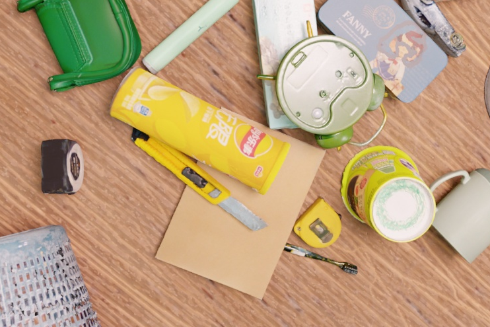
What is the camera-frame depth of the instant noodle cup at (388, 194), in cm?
76.8
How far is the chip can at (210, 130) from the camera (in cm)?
74.4
